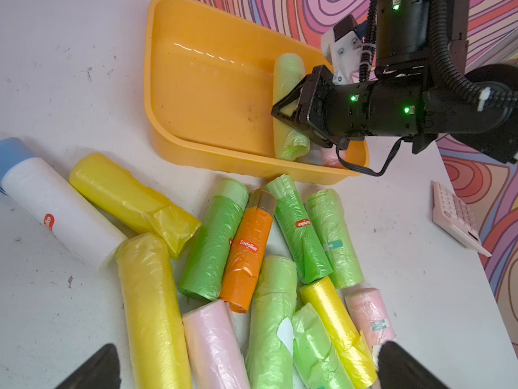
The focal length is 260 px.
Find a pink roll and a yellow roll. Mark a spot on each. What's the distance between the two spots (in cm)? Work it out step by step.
Pink roll: pixel (217, 360), depth ≈ 25.7 cm
Yellow roll: pixel (159, 360), depth ≈ 23.9 cm
Difference in the image plane ≈ 5.1 cm
Depth difference = 25.7 - 23.9 = 1.8 cm
Straight-line distance = sqrt(difference in the image plane^2 + depth difference^2) = sqrt(5.1^2 + 1.8^2) = 5.4 cm
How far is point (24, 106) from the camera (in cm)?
30.9
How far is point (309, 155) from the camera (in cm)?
41.9
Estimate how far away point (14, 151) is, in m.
0.251
